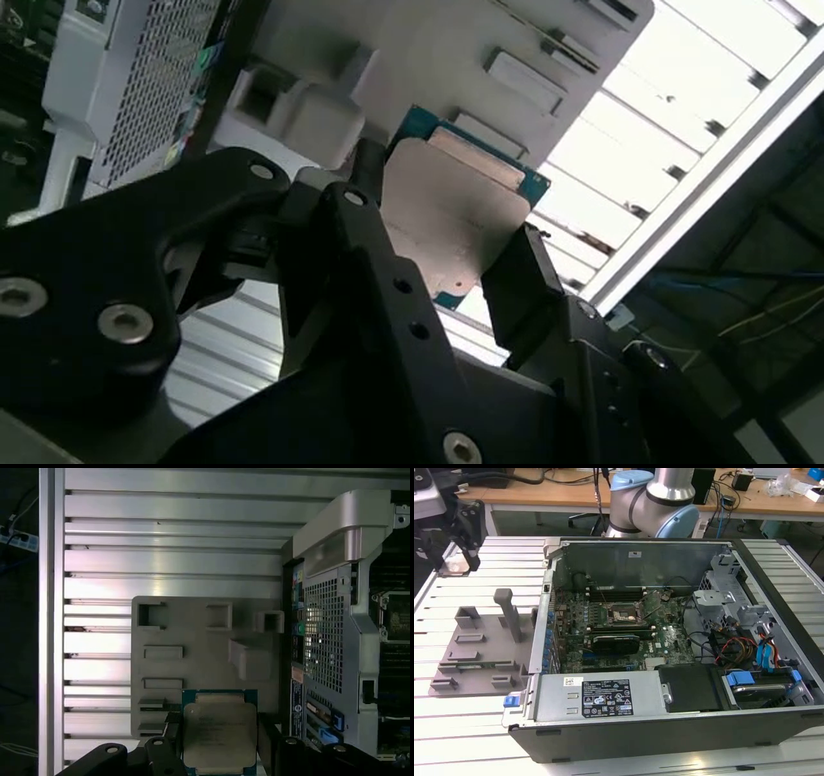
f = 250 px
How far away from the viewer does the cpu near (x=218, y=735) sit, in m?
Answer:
0.141 m
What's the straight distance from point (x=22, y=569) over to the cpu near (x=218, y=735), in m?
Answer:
1.340 m
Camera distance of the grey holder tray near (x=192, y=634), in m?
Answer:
0.366 m
